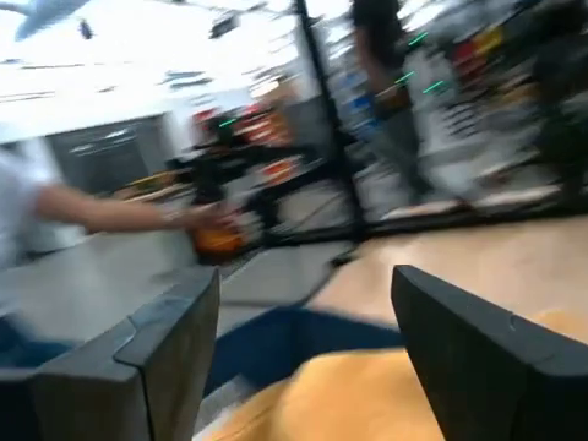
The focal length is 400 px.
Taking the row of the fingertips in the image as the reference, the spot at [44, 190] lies above it.
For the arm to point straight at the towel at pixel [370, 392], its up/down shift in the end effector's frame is 11.3 cm down.
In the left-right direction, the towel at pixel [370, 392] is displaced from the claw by 4.6 cm right.
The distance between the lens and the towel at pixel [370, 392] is 22.3 cm.
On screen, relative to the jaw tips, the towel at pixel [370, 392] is lower.
